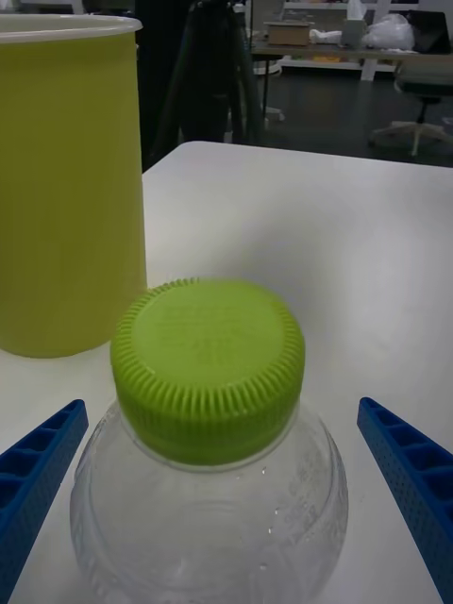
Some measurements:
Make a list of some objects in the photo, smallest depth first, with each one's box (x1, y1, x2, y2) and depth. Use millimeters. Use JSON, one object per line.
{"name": "yellow-green plastic cup", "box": [0, 15, 145, 358], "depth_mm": 257}
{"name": "black tripod", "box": [150, 0, 263, 164], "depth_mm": 1146}
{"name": "white plastic bag", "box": [362, 14, 414, 51], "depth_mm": 2203}
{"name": "tissue box", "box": [265, 21, 310, 46], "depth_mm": 2247}
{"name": "tissue box", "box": [341, 19, 367, 48], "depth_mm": 2248}
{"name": "white plastic bag", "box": [310, 29, 342, 44], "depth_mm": 2314}
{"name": "office chair", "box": [370, 62, 453, 157], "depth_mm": 2559}

